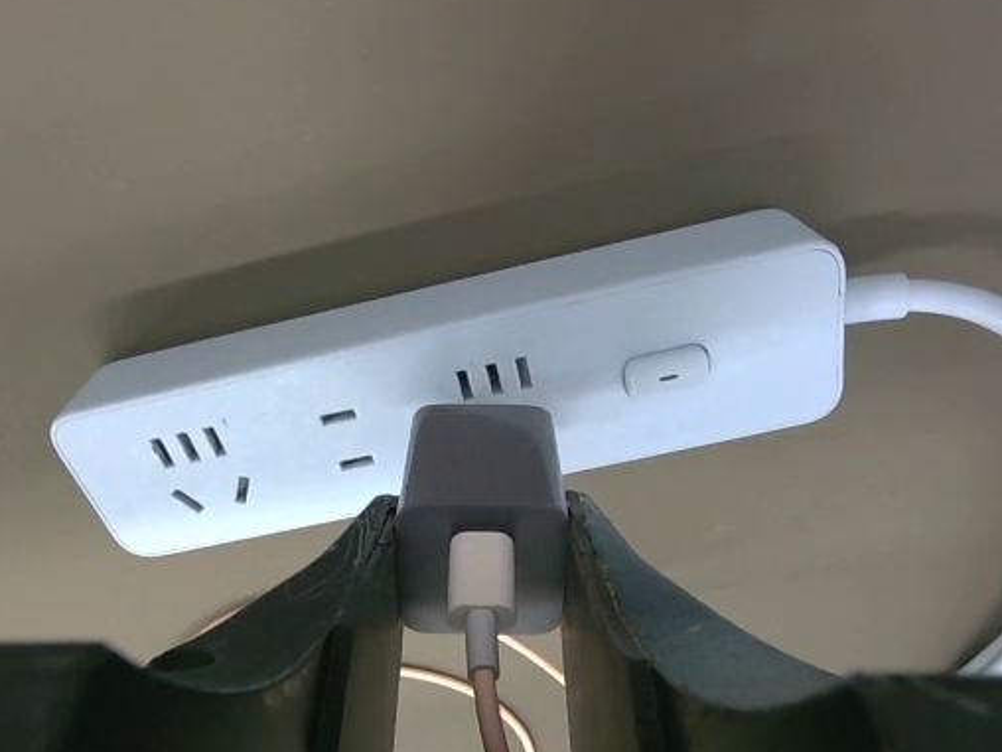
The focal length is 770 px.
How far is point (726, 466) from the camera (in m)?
0.21
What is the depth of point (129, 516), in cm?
18.3
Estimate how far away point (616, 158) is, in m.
0.17
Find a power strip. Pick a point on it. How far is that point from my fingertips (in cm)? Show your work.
Where the fingertips would meet: at (482, 512), depth ≈ 14.9 cm
Power strip: at (685, 338), depth ≈ 16.1 cm
Forward = object depth - fingertip depth = 16.1 - 14.9 = 1.2 cm
Right of the fingertips ≈ 4.2 cm
Down from the fingertips ≈ -3.5 cm
Total distance = sqrt(forward^2 + right^2 + down^2) = sqrt(1.2^2 + 4.2^2 + (-3.5)^2) = 5.6 cm
